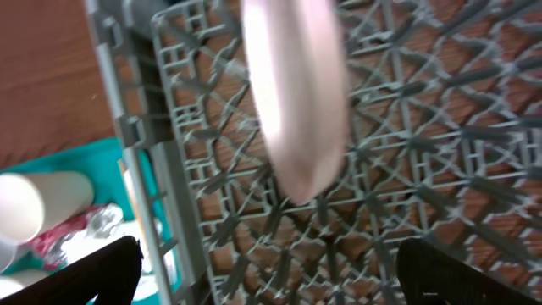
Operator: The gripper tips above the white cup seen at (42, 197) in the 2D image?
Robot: No.
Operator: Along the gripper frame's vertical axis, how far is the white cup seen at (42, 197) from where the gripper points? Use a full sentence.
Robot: For the arm to point straight at the white cup seen at (42, 197), its up/down shift in gripper coordinates is 9.3 cm down.
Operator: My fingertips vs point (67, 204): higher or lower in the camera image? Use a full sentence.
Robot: In the camera image, the fingertips appear lower than point (67, 204).
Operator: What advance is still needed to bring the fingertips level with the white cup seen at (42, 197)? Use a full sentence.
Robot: The axial distance from the jaws to the white cup seen at (42, 197) is 16.8 cm.
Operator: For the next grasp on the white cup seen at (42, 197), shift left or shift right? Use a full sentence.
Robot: In the photo, the white cup seen at (42, 197) is found to the left of the gripper.
